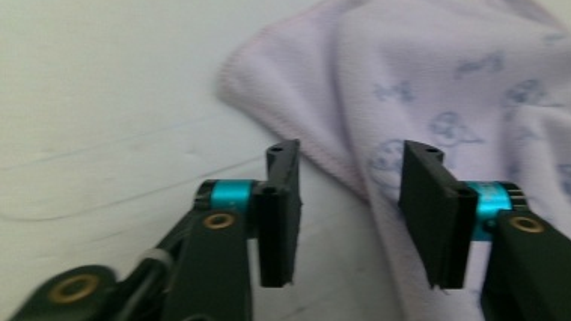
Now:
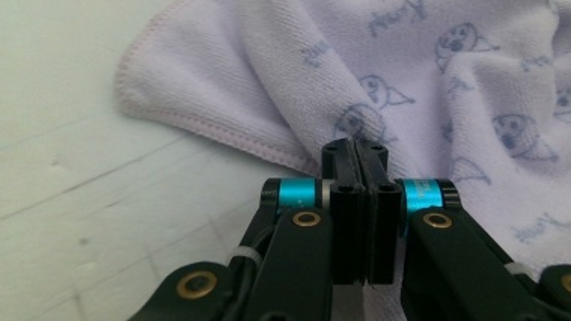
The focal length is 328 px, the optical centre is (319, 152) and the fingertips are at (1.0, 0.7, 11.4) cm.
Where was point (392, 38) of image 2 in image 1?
[469, 83]
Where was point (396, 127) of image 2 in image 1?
[467, 163]
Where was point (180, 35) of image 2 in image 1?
[281, 47]
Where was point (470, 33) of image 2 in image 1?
[535, 89]
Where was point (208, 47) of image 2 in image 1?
[302, 62]
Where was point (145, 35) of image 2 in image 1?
[254, 40]
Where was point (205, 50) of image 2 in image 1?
[299, 64]
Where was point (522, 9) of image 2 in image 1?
out of view
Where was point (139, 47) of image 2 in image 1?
[248, 48]
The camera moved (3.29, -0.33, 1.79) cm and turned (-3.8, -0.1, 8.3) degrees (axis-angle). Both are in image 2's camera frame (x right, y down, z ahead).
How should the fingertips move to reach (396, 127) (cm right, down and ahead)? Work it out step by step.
In image 1: (467, 163)
Lens distortion: small
Without the rotation = (467, 163) rotated by (3.8, 0.1, -8.3) degrees = (466, 120)
Disparity in x = 466 - 396 = 70 px
Pixels from centre = 466 - 319 = 147 px
Depth = (focal length × move right - pixels from centre × move ahead) / disparity = (328 × 3.29 - 147 × 1.79) / 70 = (1079.12 - 263.13) / 70 = 815.99 / 70 = 11.7 cm
Right of the camera = (x - centre x) × depth / focal length = (396 - 319) × 11.7 / 328 = 2.7 cm
Down from the camera = (y - centre y) × depth / focal length = (127 - 152) × 11.7 / 328 = -0.9 cm
From the fingertips = (right, down, depth) - fingertips = (2.7, -0.9, 11.7) - (1.0, 0.7, 11.4) = (1.7, -1.6, 0.3) cm
Between the fingers? maybe
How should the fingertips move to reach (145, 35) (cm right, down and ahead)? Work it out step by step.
In image 1: (254, 40)
Lens distortion: small
Without the rotation = (254, 40) rotated by (3.8, 0.1, -8.3) degrees = (236, 26)
Disparity in x = 236 - 145 = 91 px
Pixels from centre = 236 - 319 = -83 px
Depth = (focal length × move right - pixels from centre × move ahead) / disparity = (328 × 3.29 - (-83) × 1.79) / 91 = (1079.12 - (-148.57)) / 91 = 1227.69 / 91 = 13.5 cm
Right of the camera = (x - centre x) × depth / focal length = (145 - 319) × 13.5 / 328 = -7.2 cm
Down from the camera = (y - centre y) × depth / focal length = (35 - 152) × 13.5 / 328 = -4.8 cm
From the fingertips = (right, down, depth) - fingertips = (-7.2, -4.8, 13.5) - (1.0, 0.7, 11.4) = (-8.2, -5.5, 2.1) cm
Between the fingers? no
